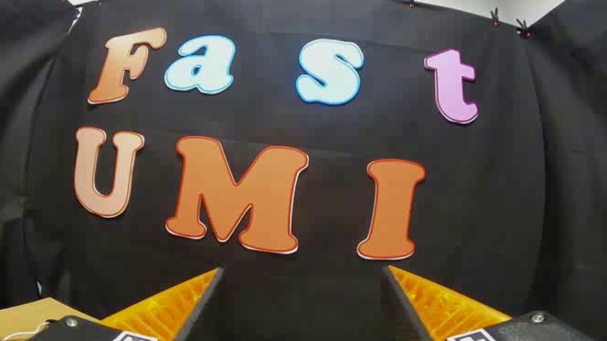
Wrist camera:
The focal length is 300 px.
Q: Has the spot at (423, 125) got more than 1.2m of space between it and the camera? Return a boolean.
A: false
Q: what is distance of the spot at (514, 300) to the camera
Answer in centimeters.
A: around 67.0cm
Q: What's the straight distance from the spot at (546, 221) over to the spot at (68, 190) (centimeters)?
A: around 160.0cm
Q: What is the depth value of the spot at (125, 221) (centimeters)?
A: around 75.6cm
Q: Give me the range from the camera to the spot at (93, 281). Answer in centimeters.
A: around 75.5cm
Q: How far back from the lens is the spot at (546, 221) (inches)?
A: around 29.0in
